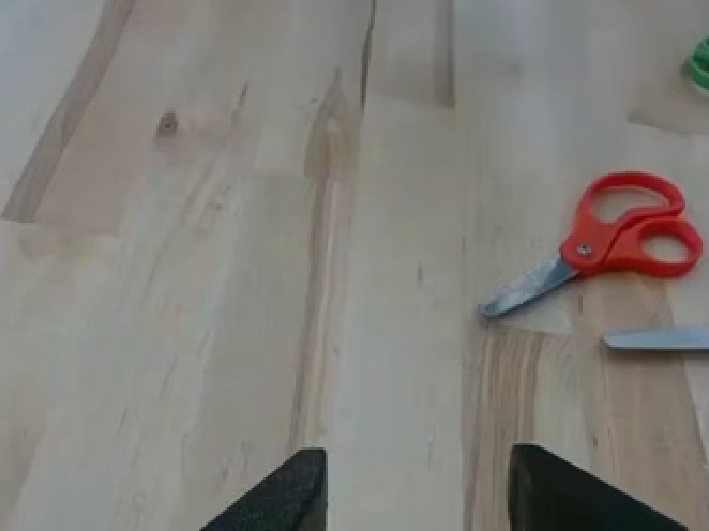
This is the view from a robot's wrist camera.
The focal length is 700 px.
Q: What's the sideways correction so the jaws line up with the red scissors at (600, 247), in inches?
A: Right 3.4 in
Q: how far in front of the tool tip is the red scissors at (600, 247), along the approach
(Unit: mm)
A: 180 mm
